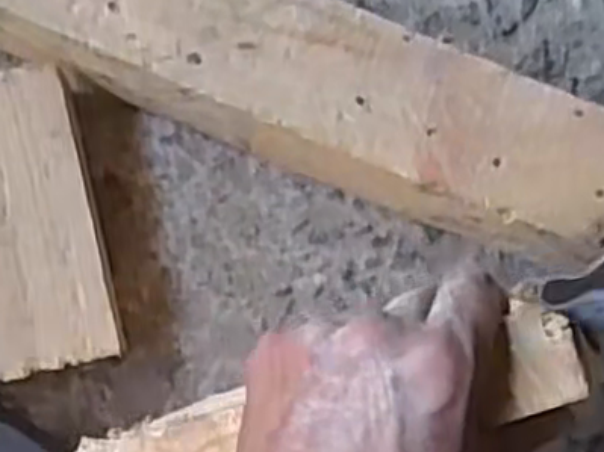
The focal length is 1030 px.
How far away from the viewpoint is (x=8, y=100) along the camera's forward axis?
1.908ft

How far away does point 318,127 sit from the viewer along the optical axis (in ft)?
1.826

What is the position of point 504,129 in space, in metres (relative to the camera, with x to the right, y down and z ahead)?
(0.112, -0.053, 0.565)

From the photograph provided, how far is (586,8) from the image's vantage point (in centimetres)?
67.6

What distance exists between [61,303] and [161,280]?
2.79 inches

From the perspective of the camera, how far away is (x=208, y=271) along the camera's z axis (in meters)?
0.622

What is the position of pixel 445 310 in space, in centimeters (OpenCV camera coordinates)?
(5.1, 3.0, 35.5)

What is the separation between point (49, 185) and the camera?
0.577m

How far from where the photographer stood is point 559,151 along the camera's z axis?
565 millimetres

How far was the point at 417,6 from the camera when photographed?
667 millimetres

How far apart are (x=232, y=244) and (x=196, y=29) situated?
0.439ft

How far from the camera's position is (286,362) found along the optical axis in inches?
13.84

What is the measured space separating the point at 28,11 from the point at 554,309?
33.4 cm

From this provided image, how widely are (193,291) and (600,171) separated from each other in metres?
0.247

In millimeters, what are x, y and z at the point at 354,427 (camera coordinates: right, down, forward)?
(18, 66, 331)

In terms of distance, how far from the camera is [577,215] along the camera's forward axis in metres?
0.559
